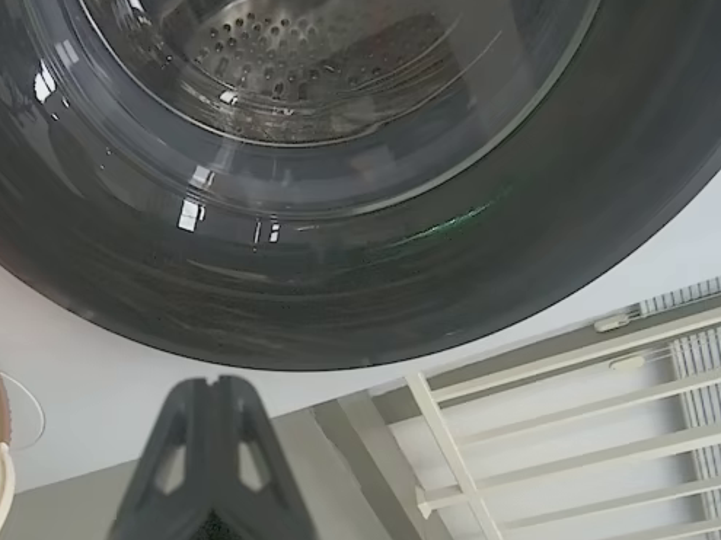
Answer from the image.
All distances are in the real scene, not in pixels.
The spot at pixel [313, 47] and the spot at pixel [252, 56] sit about 39 mm from each other.
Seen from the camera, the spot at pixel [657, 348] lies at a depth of 1728 mm.
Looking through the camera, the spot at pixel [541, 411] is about 1817 mm away.
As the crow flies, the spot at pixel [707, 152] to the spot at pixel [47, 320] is 434 mm.
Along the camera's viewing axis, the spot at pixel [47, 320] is 506 mm out.
